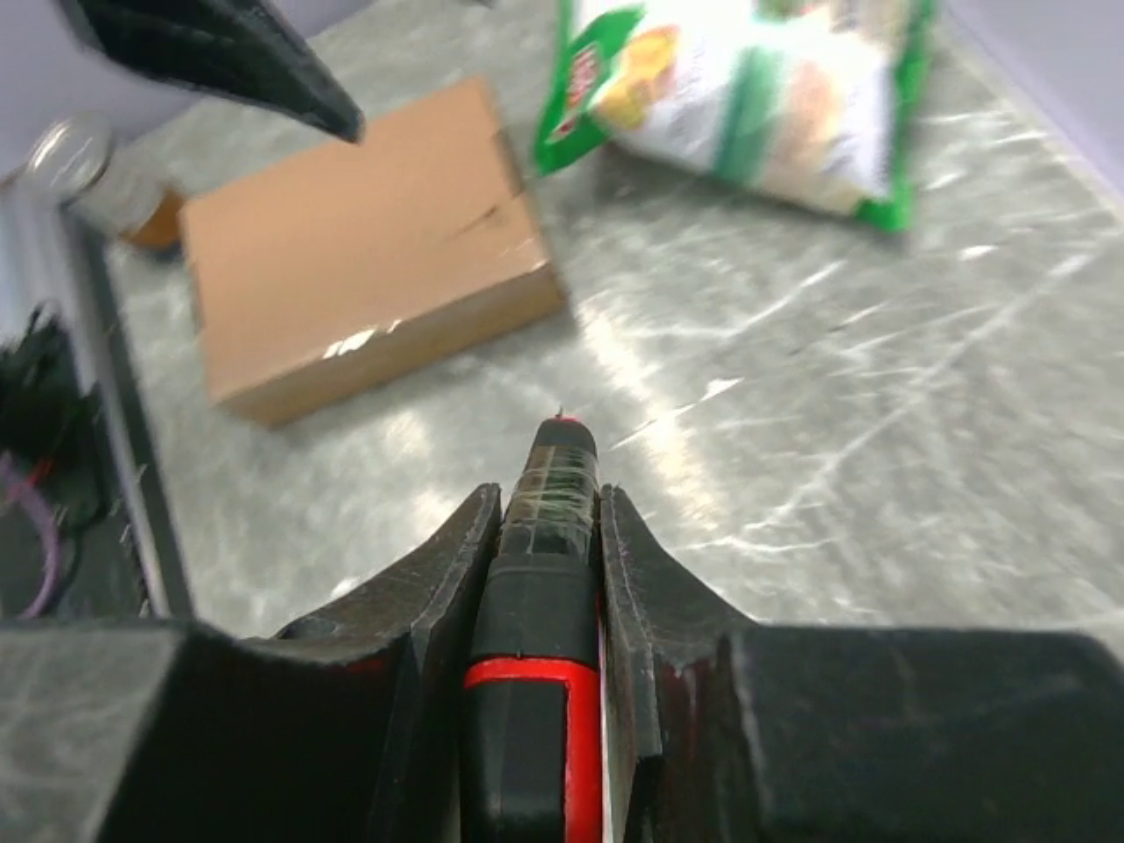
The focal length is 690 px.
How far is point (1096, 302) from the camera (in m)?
0.441
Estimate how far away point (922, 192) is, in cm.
48.7
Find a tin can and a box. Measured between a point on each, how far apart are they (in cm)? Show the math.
Tin can: at (79, 165), depth ≈ 51.9 cm
Box: at (348, 264), depth ≈ 49.6 cm
Gap in the image plane ≈ 22.8 cm
Depth gap = 51.9 - 49.6 = 2.3 cm
Distance = sqrt(gap in the image plane^2 + depth gap^2) = sqrt(22.8^2 + 2.3^2) = 22.9 cm
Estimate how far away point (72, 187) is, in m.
0.515
